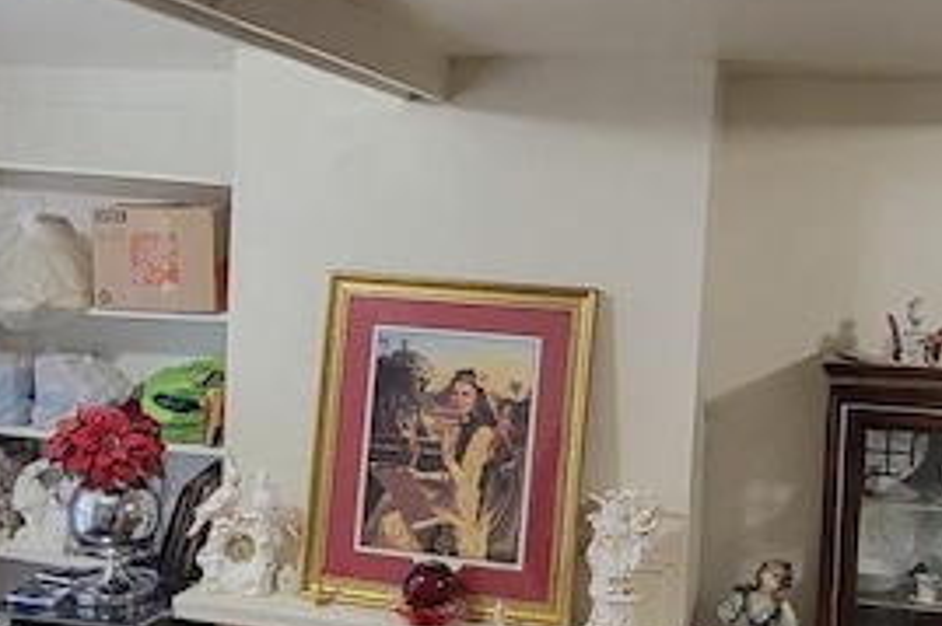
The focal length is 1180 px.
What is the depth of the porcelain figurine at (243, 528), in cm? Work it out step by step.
Endpoints: (250, 474), (250, 596)
True size ≈ 30.5 cm
Apparent size = 596 − 474 = 122 px
Distance from the camera = focal length × true size ÷ apparent size = 1180 × 30.5 ÷ 122 = 295.0 cm
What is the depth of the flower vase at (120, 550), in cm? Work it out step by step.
Endpoints: (114, 488), (114, 602)
True size ≈ 31.4 cm
Apparent size = 602 − 488 = 114 px
Distance from the camera = focal length × true size ÷ apparent size = 1180 × 31.4 ÷ 114 = 325.0 cm
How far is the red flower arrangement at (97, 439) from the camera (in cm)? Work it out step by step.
Endpoints: (43, 449), (165, 449)
True size ≈ 32.6 cm
Apparent size = 165 − 43 = 122 px
Distance from the camera = focal length × true size ÷ apparent size = 1180 × 32.6 ÷ 122 = 315.3 cm
